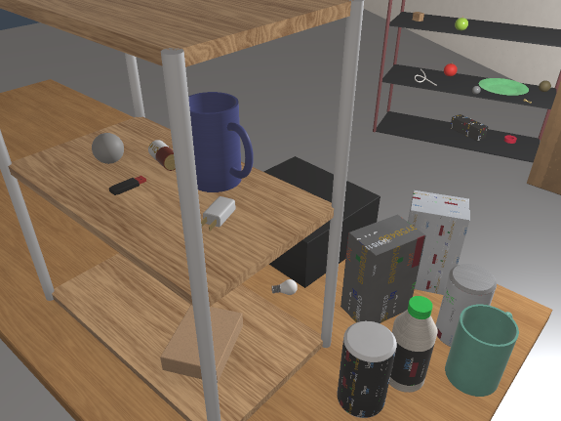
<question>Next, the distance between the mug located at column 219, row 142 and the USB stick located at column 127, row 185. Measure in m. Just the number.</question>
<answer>0.138</answer>
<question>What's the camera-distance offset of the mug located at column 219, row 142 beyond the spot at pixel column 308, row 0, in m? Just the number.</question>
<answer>0.126</answer>
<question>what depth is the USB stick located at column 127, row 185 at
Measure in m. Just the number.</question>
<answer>0.655</answer>
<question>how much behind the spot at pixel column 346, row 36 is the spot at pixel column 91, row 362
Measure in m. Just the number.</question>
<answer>0.233</answer>
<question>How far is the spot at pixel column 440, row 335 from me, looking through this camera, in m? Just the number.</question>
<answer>0.775</answer>
